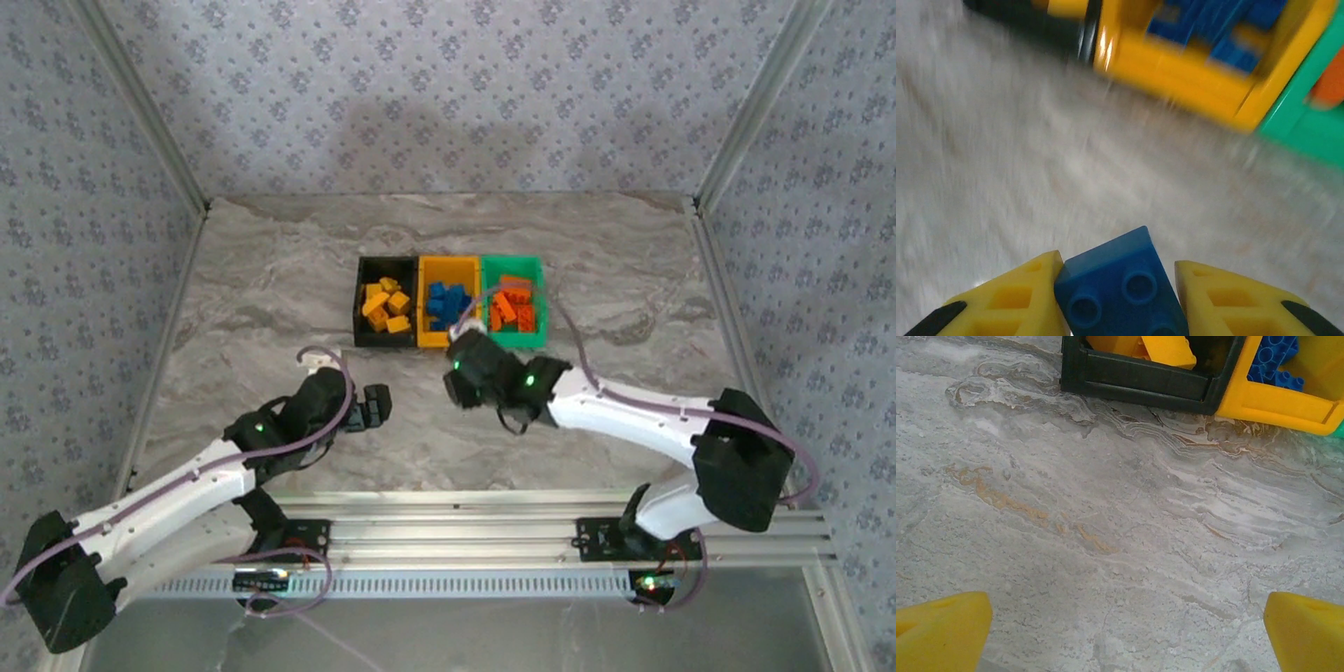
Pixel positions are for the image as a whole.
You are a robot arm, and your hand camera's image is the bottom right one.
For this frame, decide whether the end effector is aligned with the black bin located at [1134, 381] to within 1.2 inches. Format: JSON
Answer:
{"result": false}
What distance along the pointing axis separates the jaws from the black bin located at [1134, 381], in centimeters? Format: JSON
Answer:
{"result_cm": 13.8}
